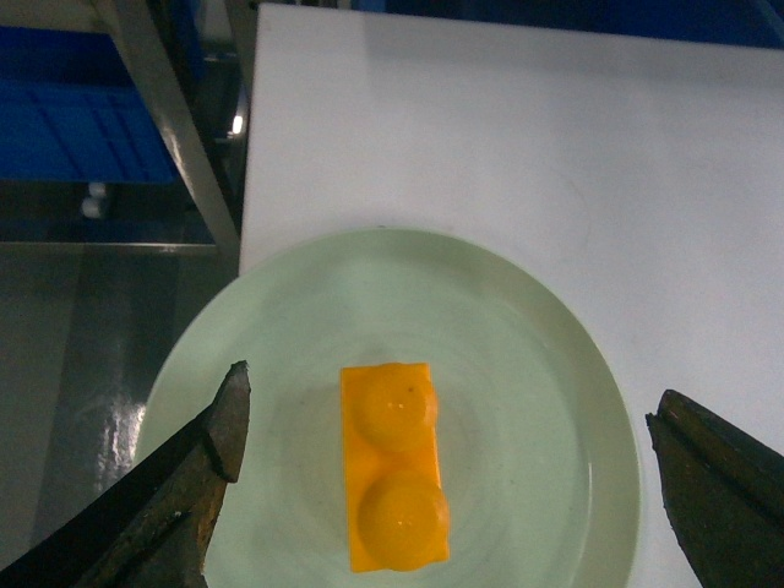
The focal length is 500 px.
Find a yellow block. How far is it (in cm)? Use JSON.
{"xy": [396, 501], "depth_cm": 13.7}
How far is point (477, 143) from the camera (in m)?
0.25
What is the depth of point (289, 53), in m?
0.26
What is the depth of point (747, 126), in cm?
28.3
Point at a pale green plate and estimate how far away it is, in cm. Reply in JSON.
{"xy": [537, 452], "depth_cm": 20.0}
